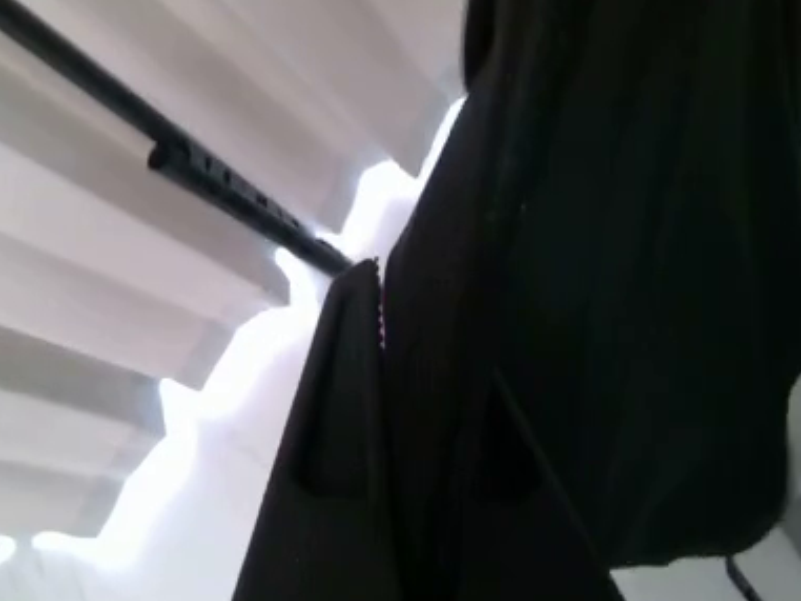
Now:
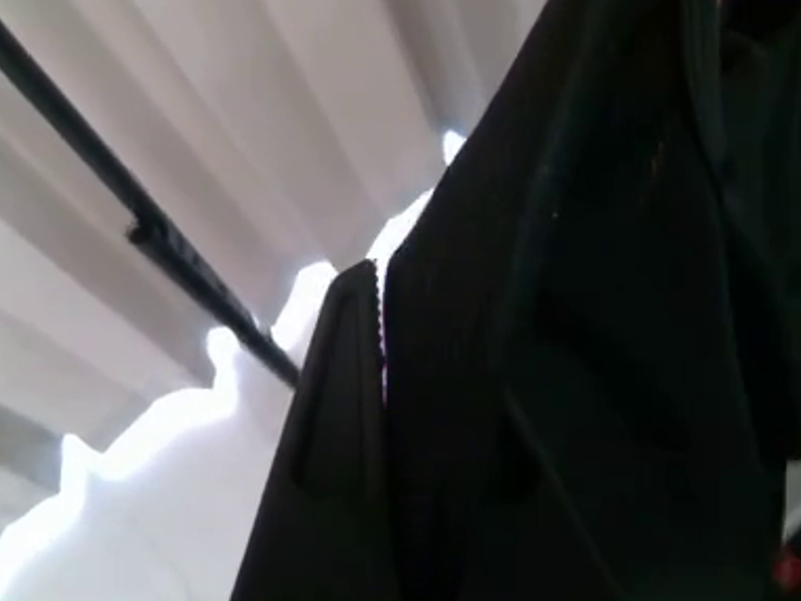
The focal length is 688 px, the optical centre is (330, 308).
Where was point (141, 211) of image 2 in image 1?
[159, 135]
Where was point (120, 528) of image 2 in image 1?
[230, 455]
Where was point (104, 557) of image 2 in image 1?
[220, 485]
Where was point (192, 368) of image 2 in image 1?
[266, 286]
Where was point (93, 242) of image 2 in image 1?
[141, 184]
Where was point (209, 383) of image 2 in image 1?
[286, 299]
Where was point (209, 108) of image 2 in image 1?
[225, 16]
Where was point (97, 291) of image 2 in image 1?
[156, 232]
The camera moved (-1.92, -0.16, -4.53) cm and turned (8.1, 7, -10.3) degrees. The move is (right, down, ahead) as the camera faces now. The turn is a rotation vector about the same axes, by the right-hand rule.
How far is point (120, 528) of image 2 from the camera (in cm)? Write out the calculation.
Match in image 1: (230, 455)
Lens distortion: small
Without the rotation = (230, 455) rotated by (-8.1, -7, 10.3) degrees = (101, 536)
Disparity in x = 101 - 120 = -19 px
Pixels from centre = 101 - 330 = -229 px
Depth = (focal length * move right - pixels from centre * move ahead) / disparity = (688 * (-1.92) - (-229) * (-4.53)) / (-19) = (-1320.96 - 1037.37) / (-19) = -2358.33 / (-19) = 124.1 cm
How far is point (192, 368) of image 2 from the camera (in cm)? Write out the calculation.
Match in image 1: (266, 286)
Lens distortion: small
Without the rotation = (266, 286) rotated by (-8.1, -7, 10.3) degrees = (176, 365)
Disparity in x = 176 - 192 = -16 px
Pixels from centre = 176 - 330 = -154 px
Depth = (focal length * move right - pixels from centre * move ahead) / disparity = (688 * (-1.92) - (-154) * (-4.53)) / (-16) = (-1320.96 - 697.62) / (-16) = -2018.58 / (-16) = 126.2 cm
